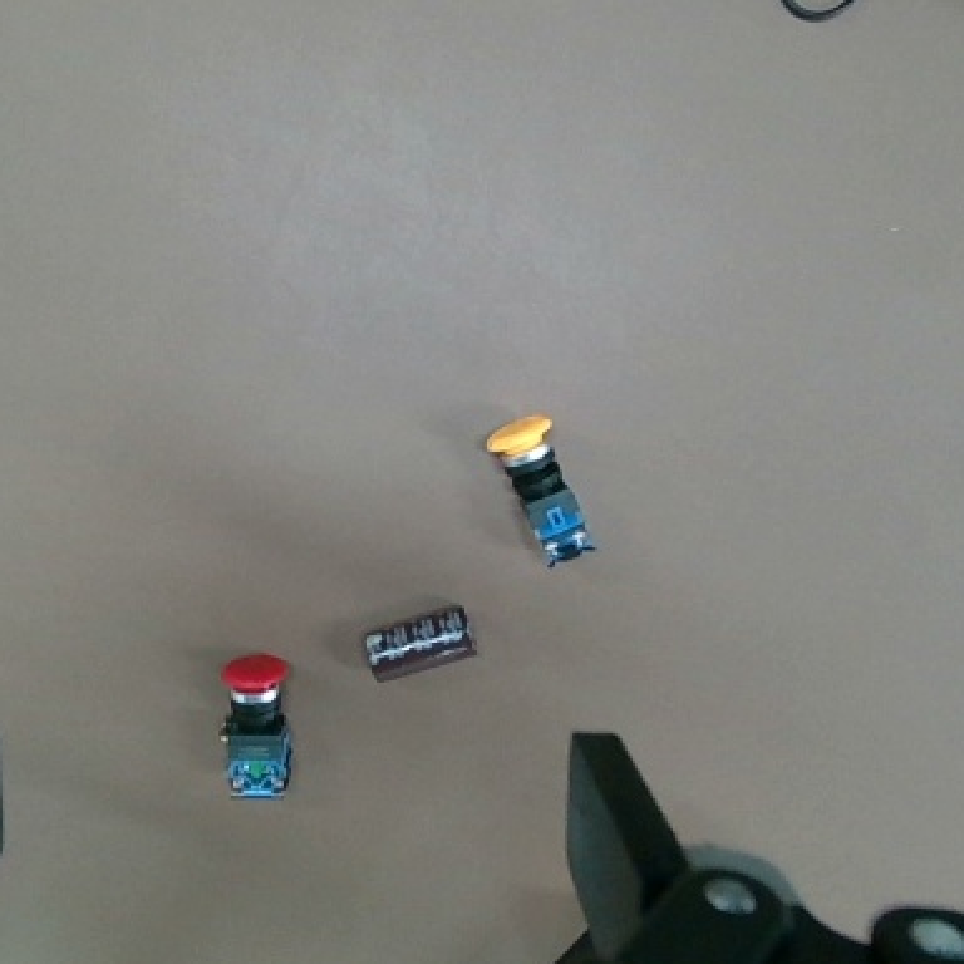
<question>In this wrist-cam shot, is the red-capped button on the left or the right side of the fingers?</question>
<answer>left</answer>
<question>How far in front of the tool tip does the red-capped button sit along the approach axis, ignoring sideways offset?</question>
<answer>approx. 0.392 m</answer>
